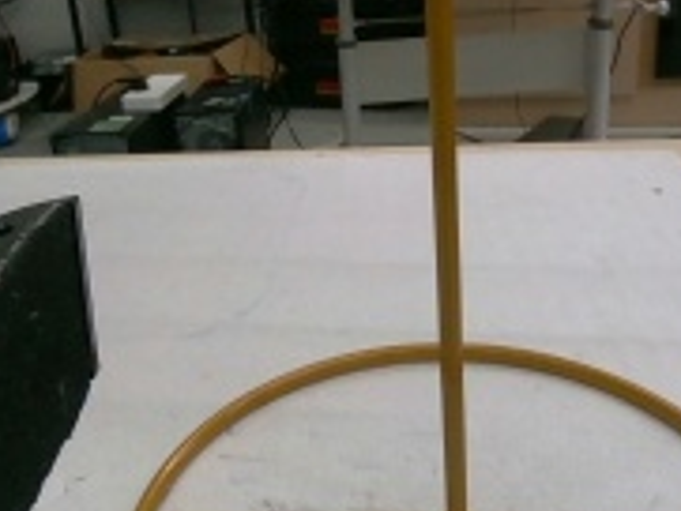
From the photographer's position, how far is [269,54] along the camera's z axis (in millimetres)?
2937

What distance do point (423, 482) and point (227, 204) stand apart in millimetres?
225

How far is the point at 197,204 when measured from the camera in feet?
1.39

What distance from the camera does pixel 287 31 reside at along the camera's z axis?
9.534 ft

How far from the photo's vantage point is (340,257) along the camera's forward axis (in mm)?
358

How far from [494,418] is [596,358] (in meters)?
0.05

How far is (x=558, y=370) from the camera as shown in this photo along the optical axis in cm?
26.9

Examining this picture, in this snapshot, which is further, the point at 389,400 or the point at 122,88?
the point at 122,88

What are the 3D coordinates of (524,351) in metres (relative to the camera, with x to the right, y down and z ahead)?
(0.061, 0.032, 0.277)

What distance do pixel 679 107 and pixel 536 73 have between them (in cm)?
87.2

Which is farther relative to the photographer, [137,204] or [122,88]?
[122,88]

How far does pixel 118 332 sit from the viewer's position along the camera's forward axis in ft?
1.02

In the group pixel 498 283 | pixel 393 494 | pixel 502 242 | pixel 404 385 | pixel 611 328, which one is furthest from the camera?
pixel 502 242

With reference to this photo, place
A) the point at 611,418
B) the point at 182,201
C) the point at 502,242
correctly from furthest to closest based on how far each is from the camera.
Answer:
the point at 182,201, the point at 502,242, the point at 611,418

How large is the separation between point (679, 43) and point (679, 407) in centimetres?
260.5

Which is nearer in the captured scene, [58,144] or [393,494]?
[393,494]

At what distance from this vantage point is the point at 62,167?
1.618 feet

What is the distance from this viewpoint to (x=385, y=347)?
284 millimetres

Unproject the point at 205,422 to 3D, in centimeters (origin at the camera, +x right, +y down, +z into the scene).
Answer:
(-4.2, 5.2, 25.7)

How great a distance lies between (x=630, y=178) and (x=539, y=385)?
0.19 meters

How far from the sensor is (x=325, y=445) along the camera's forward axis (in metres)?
0.25

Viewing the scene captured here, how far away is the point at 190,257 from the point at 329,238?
63 millimetres

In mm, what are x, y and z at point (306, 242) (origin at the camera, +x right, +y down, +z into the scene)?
(-16, -6, 373)
